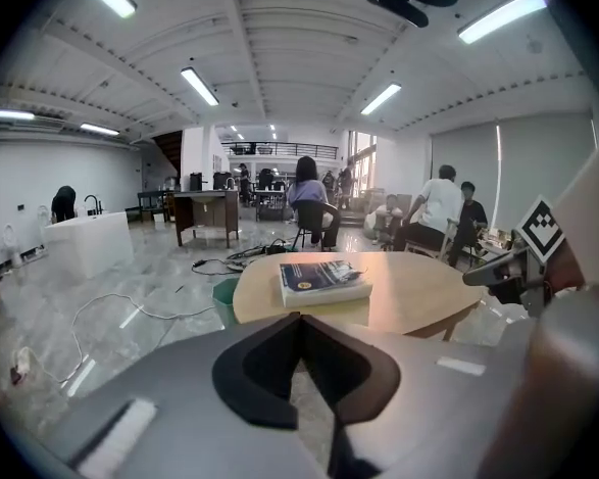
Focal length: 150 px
Question: How much distance separates the camera from the table located at <421, 288>?
Answer: ~1.5 feet

Question: What depth would a depth sensor at the camera report for the spot at pixel <367, 197>?
Answer: ~15.6 feet

Question: Which is farther away in this picture, the spot at pixel <199, 218> or the spot at pixel <211, 115>?
Answer: The spot at pixel <211, 115>

